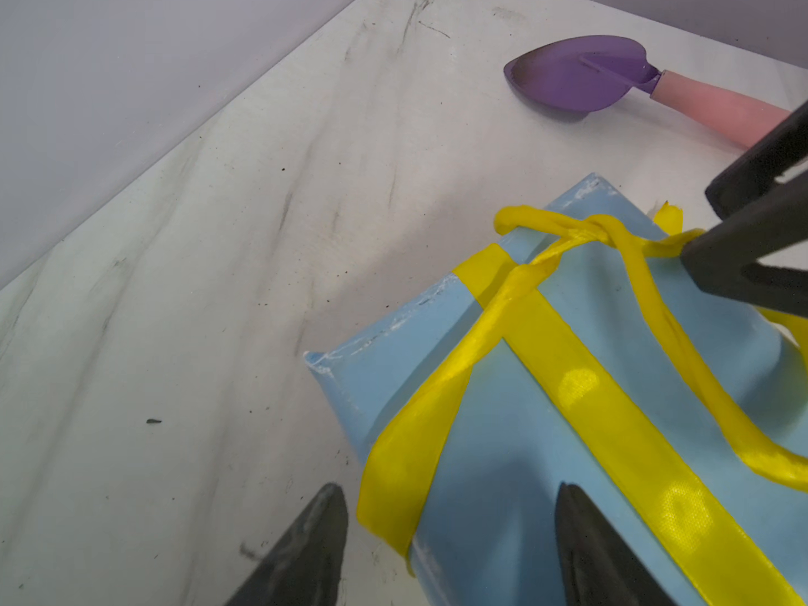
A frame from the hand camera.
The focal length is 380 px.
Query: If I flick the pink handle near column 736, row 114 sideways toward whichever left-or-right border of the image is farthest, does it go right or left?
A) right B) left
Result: B) left
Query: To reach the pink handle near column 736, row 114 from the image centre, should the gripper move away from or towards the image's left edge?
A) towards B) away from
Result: B) away from
